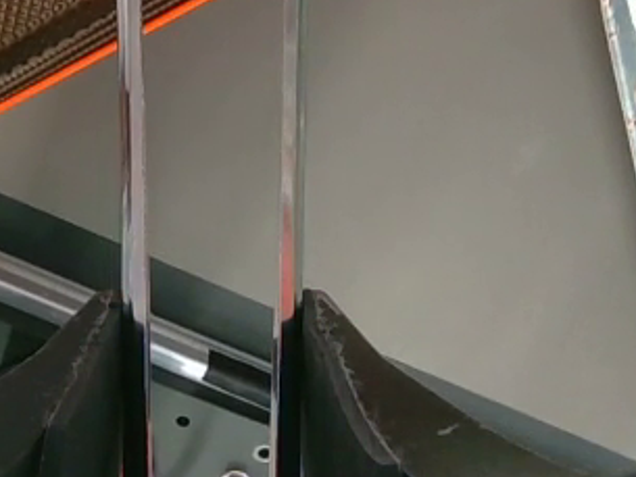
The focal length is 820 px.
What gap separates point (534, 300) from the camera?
1.136 feet

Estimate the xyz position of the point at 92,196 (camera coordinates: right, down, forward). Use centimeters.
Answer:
(-8.9, -1.6, 31.4)

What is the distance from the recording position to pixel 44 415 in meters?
0.087

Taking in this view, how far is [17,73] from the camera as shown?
238 millimetres

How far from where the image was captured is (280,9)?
0.280 meters

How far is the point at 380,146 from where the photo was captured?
1.012 feet

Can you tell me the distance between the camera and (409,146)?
12.16 inches

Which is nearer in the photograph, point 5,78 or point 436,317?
point 5,78

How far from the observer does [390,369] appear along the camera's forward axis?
0.346 feet

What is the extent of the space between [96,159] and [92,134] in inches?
0.42

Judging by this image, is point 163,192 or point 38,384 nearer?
point 38,384

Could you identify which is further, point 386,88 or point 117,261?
point 117,261

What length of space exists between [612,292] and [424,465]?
29.1cm

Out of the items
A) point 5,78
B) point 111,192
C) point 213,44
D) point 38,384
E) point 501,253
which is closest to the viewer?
point 38,384

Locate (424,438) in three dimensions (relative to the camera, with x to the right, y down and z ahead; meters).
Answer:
(0.010, 0.020, 0.084)

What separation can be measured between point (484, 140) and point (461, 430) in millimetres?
234

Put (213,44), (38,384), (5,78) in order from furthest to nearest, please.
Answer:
(213,44) > (5,78) > (38,384)

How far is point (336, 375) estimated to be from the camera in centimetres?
10.4

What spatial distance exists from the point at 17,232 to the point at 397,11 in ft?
0.583

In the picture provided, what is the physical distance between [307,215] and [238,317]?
6.2 centimetres

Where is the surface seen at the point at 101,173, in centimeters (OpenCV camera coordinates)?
(-8.5, -2.5, 30.9)

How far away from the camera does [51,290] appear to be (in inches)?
13.29

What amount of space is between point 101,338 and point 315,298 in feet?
0.129
